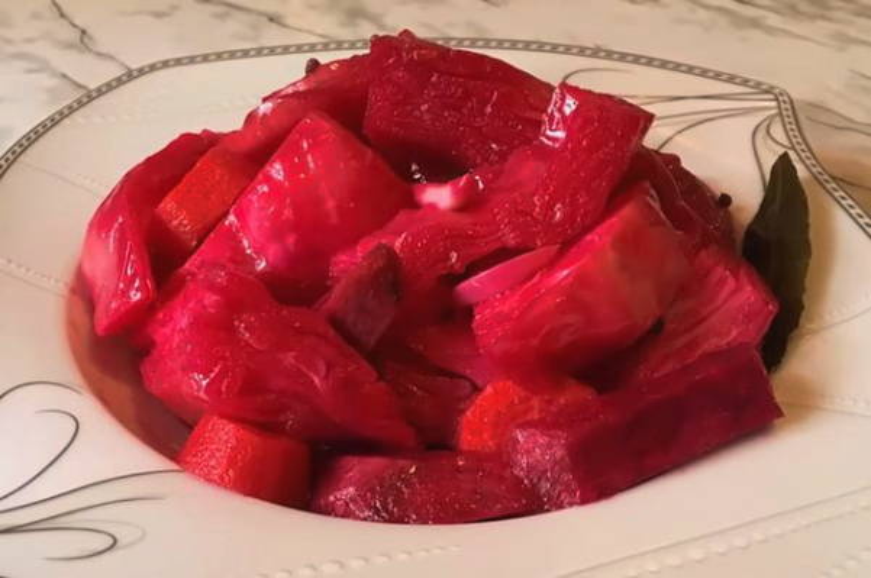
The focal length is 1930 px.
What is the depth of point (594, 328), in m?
0.387
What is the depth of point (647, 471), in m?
0.372
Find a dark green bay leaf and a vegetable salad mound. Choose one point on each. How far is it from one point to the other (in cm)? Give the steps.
Dark green bay leaf: at (781, 251), depth ~ 42.3 cm
Vegetable salad mound: at (435, 293), depth ~ 39.4 cm
Difference across the image ~ 7.6 cm
Depth difference = 42.3 - 39.4 = 2.9 cm
Total distance = sqrt(difference across the image**2 + depth difference**2) = sqrt(7.6**2 + 2.9**2) = 8.1 cm
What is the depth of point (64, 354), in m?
0.397
